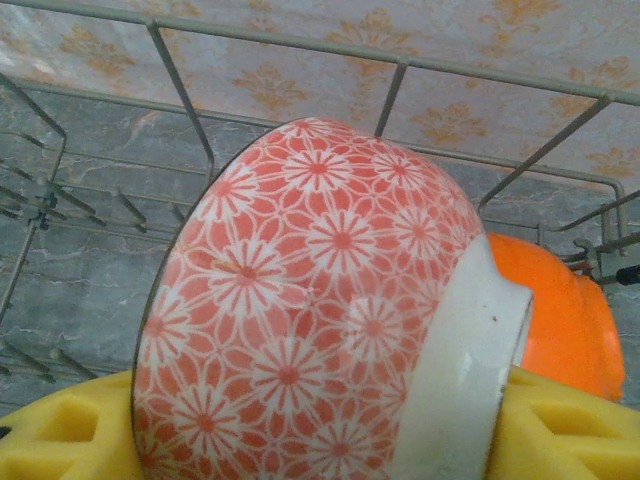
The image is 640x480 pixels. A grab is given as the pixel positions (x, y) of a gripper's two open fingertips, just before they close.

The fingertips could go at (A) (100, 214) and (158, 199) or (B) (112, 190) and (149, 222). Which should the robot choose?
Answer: B

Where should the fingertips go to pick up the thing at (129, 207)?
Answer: [[113, 187], [146, 227]]

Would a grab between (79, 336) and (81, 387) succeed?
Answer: Yes

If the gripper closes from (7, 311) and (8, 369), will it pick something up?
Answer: No

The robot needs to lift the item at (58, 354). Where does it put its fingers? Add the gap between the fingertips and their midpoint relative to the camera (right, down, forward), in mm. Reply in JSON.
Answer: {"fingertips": [[67, 407], [80, 321]], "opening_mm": 58, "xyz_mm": [-176, 89, 272]}

